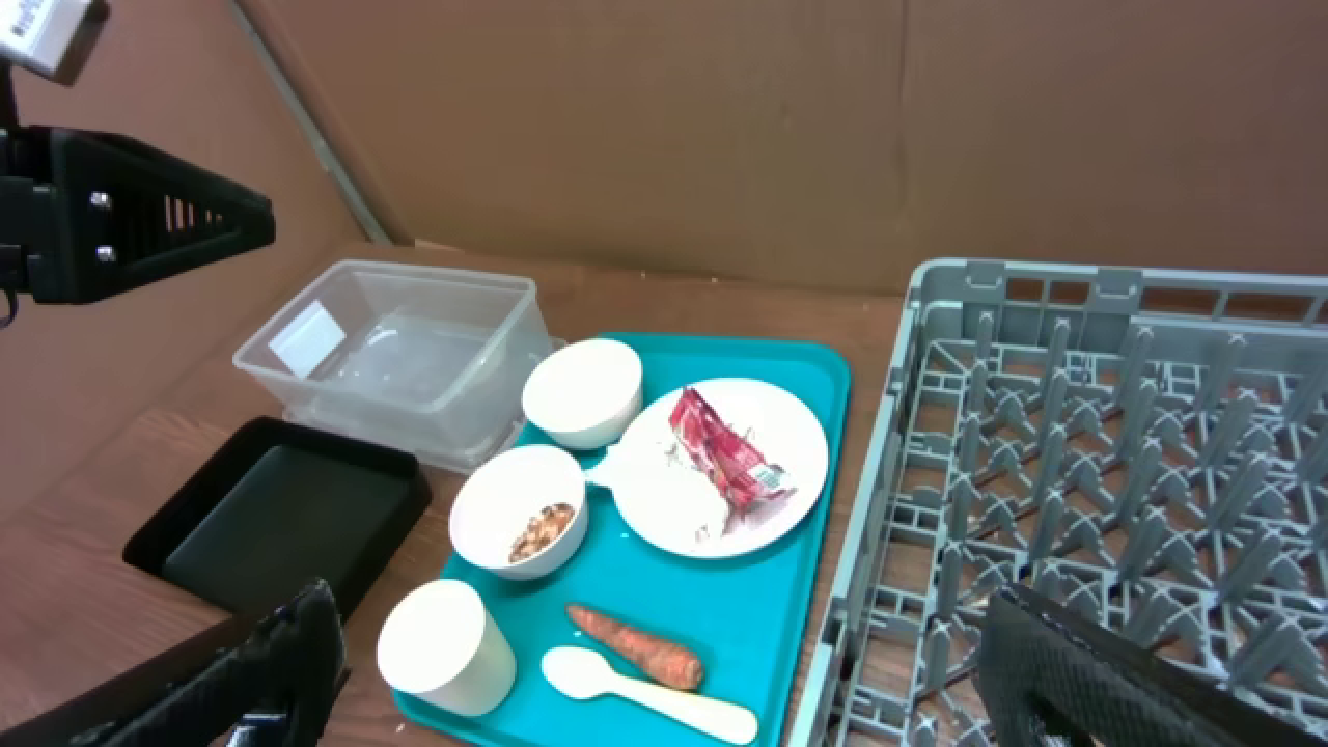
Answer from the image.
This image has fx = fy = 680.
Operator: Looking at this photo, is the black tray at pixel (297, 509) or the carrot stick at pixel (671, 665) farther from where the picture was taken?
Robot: the black tray
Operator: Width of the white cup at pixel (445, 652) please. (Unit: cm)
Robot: Something like 9.6 cm.
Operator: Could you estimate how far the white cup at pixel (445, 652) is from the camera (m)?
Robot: Estimated at 0.447 m.
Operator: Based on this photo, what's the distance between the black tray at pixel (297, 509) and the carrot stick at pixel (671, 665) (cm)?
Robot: Roughly 44.8 cm in a straight line.
